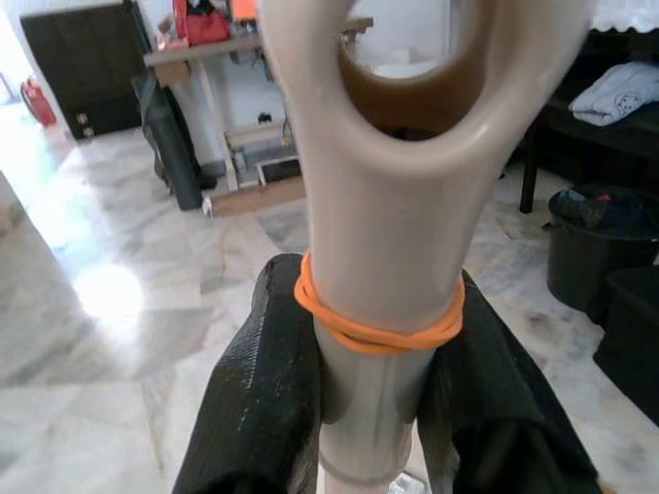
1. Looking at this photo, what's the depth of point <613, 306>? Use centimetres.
91.2 centimetres.
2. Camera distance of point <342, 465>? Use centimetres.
9.2 centimetres.
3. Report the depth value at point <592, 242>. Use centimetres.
101.0 centimetres.
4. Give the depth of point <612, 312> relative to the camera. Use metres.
0.921 metres.
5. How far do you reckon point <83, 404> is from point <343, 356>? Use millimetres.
1301 millimetres.
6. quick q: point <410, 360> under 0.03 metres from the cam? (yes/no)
No.
